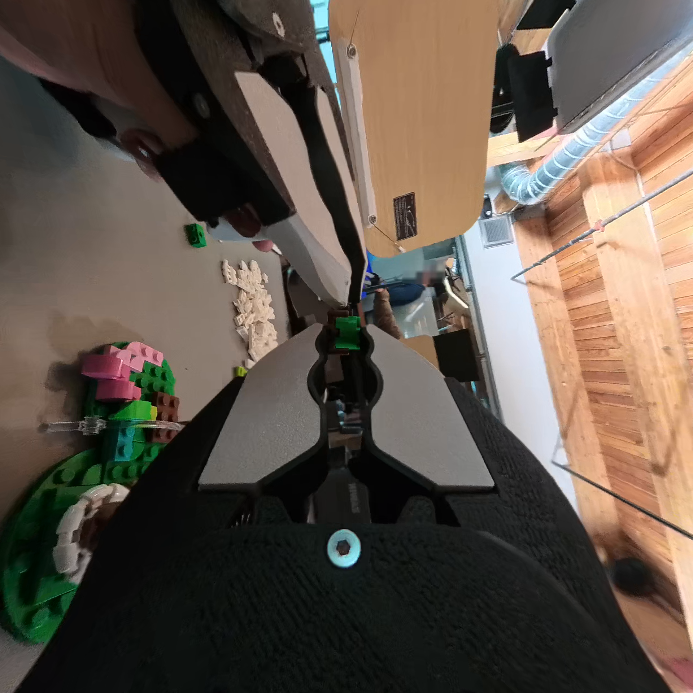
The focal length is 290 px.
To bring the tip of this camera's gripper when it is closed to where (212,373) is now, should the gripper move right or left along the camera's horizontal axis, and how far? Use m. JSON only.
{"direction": "left", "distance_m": 0.102}

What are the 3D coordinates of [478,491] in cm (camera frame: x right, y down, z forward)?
(2.8, 3.1, 6.3)

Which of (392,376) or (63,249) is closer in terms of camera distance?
(392,376)

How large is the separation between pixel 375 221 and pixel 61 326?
0.414 meters

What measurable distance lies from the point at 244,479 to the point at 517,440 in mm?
67

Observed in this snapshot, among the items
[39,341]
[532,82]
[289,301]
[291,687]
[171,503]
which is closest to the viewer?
[291,687]

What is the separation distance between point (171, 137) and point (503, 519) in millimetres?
138

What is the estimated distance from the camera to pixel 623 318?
2.518 meters

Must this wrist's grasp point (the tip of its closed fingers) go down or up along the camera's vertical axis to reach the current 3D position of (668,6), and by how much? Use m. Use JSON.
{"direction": "up", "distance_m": 0.479}

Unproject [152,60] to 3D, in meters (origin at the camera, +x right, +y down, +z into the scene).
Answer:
(-0.051, -0.075, 0.076)

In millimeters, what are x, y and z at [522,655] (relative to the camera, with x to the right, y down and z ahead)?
(24, 42, 39)

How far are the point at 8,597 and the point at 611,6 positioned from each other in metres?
0.935

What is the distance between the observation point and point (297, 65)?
114mm

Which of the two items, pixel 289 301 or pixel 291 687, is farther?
pixel 289 301

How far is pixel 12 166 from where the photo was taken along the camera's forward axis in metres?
0.111

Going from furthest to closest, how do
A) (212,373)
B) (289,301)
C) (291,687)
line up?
(289,301)
(212,373)
(291,687)

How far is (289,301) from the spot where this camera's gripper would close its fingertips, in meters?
0.371

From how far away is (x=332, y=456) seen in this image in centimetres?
52.9

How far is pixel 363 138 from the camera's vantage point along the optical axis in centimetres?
38.7

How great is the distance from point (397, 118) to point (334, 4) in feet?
0.441

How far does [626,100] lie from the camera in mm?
1741

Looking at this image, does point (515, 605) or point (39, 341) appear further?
point (39, 341)

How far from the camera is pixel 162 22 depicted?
71 millimetres

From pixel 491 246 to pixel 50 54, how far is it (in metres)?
4.487

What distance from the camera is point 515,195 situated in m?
2.950

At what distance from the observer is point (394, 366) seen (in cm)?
9.9

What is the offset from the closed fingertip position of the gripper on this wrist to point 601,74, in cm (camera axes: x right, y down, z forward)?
(46.1, -48.2, 37.9)
